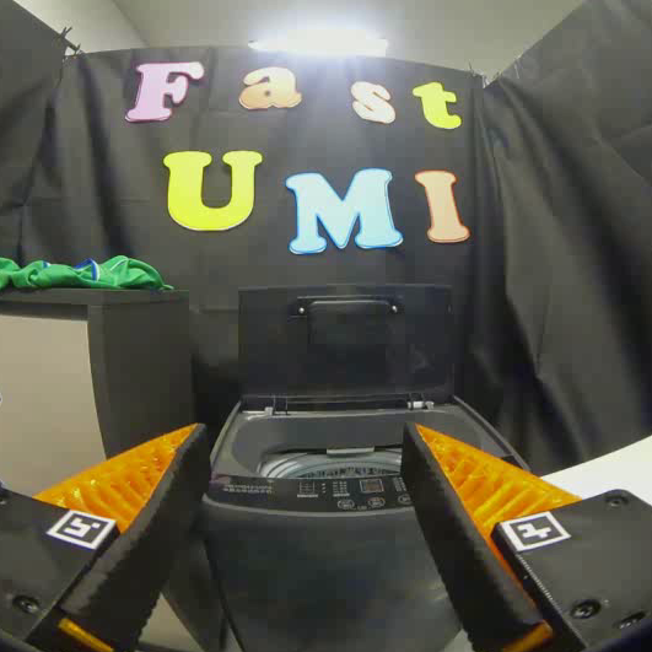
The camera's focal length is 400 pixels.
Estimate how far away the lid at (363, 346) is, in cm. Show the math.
Real size ≈ 35.1 cm
Endpoints: (240, 346), (454, 346)
Apparent size = 454 - 240 = 214 px
Distance from the camera = focal length × real size / apparent size = 400 × 35.1 / 214 = 65.6 cm
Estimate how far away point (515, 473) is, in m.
0.096
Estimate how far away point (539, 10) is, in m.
1.946
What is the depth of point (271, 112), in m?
1.327
